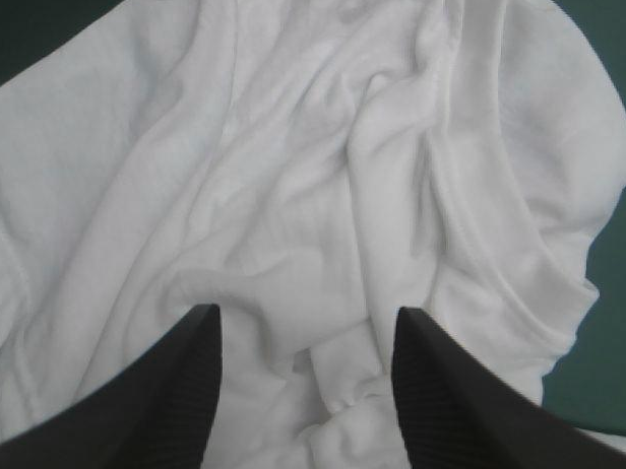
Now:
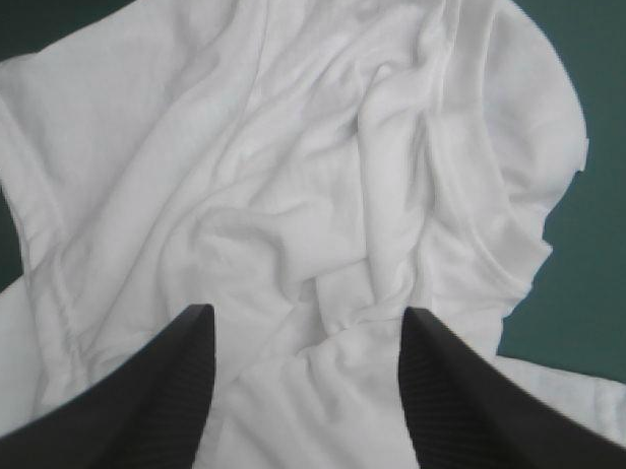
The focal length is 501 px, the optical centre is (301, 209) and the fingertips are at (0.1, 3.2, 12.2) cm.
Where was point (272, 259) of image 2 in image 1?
[254, 330]
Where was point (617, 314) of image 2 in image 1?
out of view
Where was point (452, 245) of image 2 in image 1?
[474, 295]
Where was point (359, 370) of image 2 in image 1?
[369, 458]
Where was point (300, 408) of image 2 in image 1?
out of view
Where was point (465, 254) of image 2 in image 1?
[491, 304]
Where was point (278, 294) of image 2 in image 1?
[266, 371]
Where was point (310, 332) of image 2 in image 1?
[309, 409]
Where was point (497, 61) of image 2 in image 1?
[514, 58]
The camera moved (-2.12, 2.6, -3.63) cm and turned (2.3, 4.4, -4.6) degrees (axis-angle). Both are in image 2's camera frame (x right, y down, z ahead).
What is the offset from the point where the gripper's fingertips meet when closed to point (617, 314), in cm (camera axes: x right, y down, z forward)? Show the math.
Match in image 1: out of view, so can't triangulate
Estimated depth ≈ 22.5 cm
Right of the camera ≈ 14.0 cm
Down from the camera ≈ 4.6 cm
Offset = (right, down, depth) - fingertips = (14.0, 4.6, 22.5) - (0.1, 3.2, 12.2) = (13.9, 1.4, 10.3) cm
Between the fingers? no
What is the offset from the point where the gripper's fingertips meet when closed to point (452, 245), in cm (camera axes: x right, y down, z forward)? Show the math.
Match in image 1: (474, 295)
Lens distortion: small
Without the rotation = (474, 295) rotated by (-2.3, -4.4, 4.6) degrees = (425, 326)
Shift in y = 326 - 245 = 81 px
Pixels from centre = 326 - 209 = 117 px
Depth = (focal length * move down - pixels from centre * move ahead) / shift = (501 * 2.6 - 117 * (-3.63)) / 81 = (1302.6 - (-424.71)) / 81 = 1727.31 / 81 = 21.3 cm
Right of the camera = (x - centre x) * depth / focal length = (452 - 301) * 21.3 / 501 = 6.4 cm
Down from the camera = (y - centre y) * depth / focal length = (245 - 209) * 21.3 / 501 = 1.5 cm
Offset = (right, down, depth) - fingertips = (6.4, 1.5, 21.3) - (0.1, 3.2, 12.2) = (6.3, -1.7, 9.1) cm
Between the fingers? no
